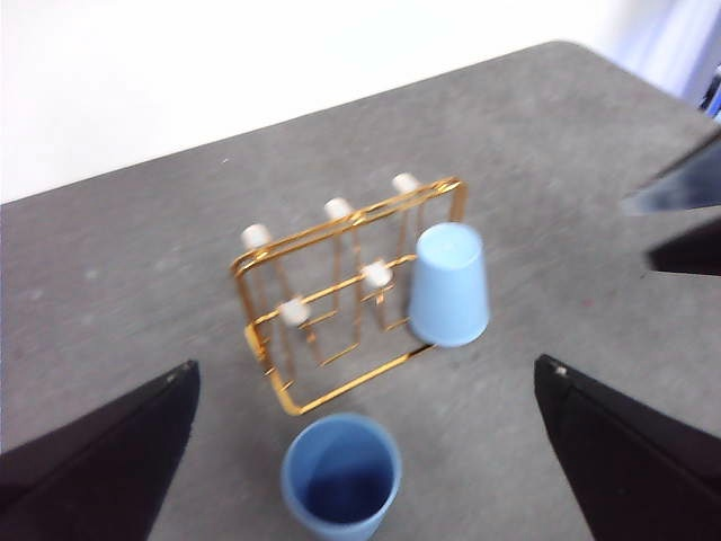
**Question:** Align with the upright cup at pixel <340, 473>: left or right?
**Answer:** left

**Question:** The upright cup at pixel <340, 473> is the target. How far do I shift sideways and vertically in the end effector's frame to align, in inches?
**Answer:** left: 1 in / down: 10 in

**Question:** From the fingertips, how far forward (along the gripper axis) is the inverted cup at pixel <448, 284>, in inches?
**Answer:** 13 in

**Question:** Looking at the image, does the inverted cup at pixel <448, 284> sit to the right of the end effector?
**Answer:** yes

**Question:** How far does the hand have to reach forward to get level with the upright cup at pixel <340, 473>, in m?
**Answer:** 0.24 m

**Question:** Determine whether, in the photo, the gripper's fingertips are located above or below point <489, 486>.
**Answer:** above

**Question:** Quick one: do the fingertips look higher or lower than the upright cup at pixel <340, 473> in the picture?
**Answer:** higher

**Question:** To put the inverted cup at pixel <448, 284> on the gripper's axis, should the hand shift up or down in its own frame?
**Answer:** down

